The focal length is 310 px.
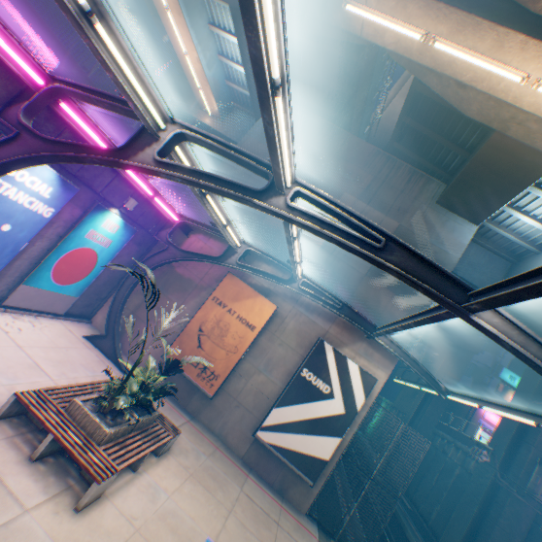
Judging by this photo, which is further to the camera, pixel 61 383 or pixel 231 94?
pixel 231 94

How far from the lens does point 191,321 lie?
1335cm

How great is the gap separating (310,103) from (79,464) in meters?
16.9

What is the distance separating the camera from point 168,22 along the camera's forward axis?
15662mm

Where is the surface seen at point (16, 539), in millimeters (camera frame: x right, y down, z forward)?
(-3797, 4016, 5080)

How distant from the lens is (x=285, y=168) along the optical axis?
4.98 meters

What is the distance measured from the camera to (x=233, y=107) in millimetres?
21241

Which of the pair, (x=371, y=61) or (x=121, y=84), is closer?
(x=121, y=84)

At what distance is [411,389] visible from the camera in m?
39.8

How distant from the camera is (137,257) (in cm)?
1482

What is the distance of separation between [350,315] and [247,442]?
650cm

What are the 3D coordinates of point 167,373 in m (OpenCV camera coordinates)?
(-2.88, 2.85, 9.05)

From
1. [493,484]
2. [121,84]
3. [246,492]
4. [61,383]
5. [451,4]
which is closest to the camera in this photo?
[121,84]

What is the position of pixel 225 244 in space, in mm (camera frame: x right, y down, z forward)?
(-2130, -1315, 14981)

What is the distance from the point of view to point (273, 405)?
40.0ft

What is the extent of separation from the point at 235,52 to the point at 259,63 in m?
17.2

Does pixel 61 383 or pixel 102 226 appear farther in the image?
pixel 102 226

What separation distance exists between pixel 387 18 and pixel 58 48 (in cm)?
802

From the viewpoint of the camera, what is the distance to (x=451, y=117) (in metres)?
11.9

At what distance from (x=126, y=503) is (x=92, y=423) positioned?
1805 mm

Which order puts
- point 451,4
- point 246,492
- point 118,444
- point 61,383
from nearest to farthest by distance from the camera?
point 451,4, point 118,444, point 61,383, point 246,492

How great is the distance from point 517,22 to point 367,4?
335 centimetres

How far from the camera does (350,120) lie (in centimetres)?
1538
